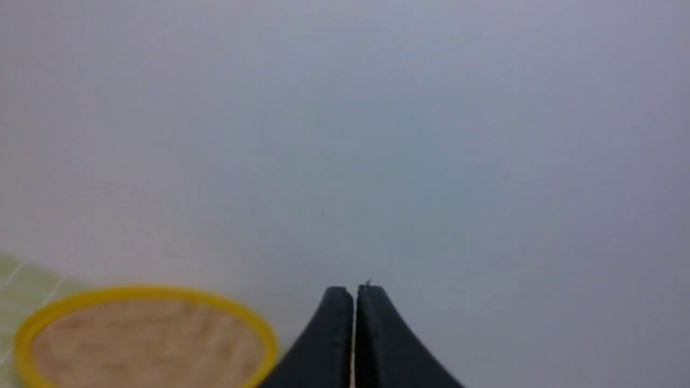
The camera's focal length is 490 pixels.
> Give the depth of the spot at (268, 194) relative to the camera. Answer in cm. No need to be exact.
Around 63 centimeters.
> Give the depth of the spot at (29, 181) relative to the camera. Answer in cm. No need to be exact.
Around 58 centimeters.
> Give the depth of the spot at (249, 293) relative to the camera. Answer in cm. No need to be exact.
Around 68 centimeters.
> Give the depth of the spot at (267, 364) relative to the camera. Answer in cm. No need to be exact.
Around 53 centimeters.
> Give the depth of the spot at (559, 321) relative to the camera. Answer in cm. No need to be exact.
Around 76 centimeters.
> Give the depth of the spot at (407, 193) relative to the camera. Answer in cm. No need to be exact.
Around 65 centimeters.
